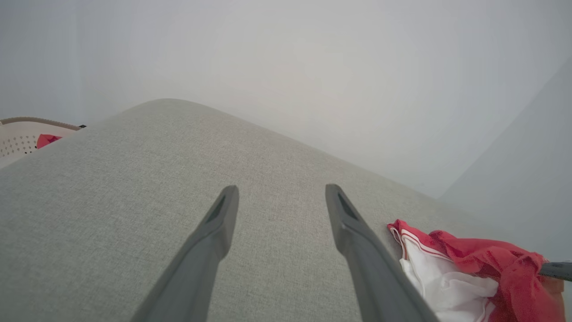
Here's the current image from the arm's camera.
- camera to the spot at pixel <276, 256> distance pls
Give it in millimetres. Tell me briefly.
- Along the camera's viewing axis, the spot at pixel <276, 256> is 244 millimeters out.
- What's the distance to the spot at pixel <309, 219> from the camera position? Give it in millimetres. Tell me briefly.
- Looking through the camera, the spot at pixel <309, 219> is about 293 millimeters away.
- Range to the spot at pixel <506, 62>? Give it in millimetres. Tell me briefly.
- The spot at pixel <506, 62> sits 451 millimeters from the camera.
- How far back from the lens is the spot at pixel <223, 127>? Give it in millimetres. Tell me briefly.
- Relative to the camera, the spot at pixel <223, 127> sits at a depth of 414 millimeters.
